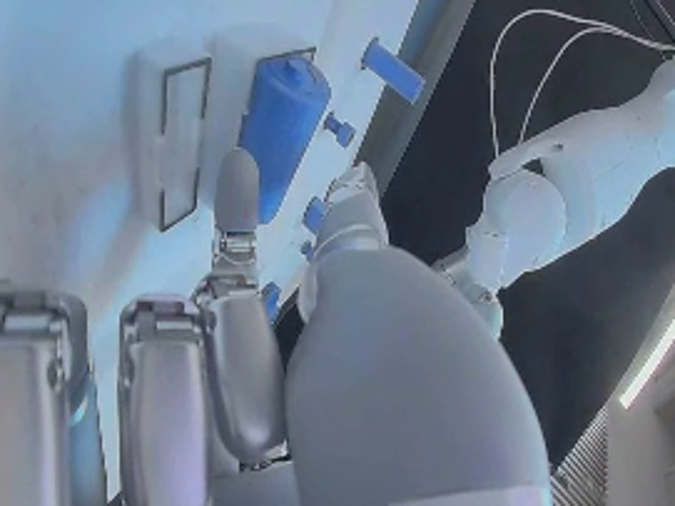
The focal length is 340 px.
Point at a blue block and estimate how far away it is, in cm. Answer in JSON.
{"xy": [280, 123], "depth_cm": 11.8}
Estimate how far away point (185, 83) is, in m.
0.095
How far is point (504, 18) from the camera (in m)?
0.494
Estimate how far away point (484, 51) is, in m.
0.540
